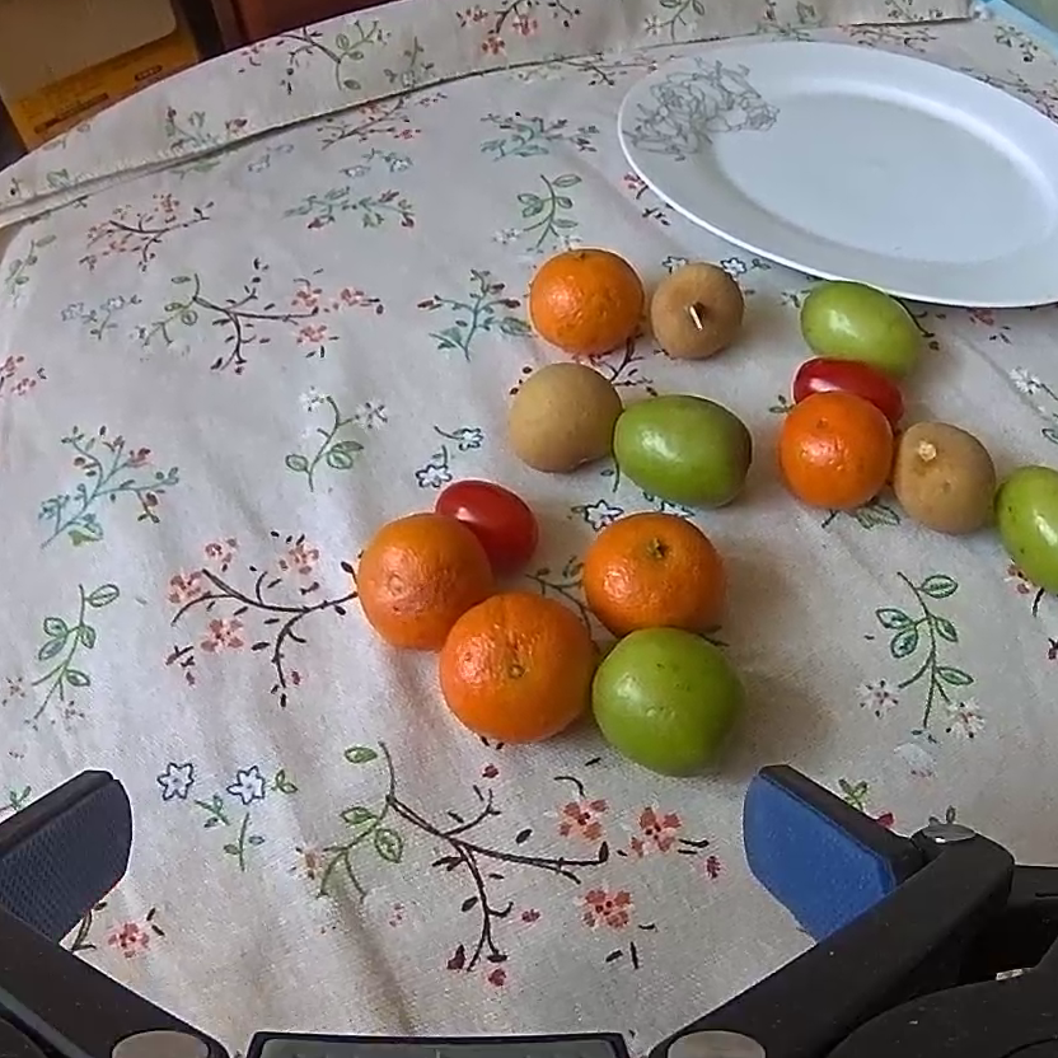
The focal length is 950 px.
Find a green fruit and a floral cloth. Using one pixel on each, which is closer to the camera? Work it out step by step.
Green fruit: pixel (666, 702), depth ~ 18.3 cm
Floral cloth: pixel (212, 435), depth ~ 28.3 cm
Depths: 18.3 < 28.3
Answer: green fruit
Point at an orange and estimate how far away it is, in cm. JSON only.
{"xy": [518, 666], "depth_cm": 19.2}
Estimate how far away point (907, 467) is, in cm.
21.4
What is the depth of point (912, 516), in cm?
21.6
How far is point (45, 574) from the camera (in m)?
0.262
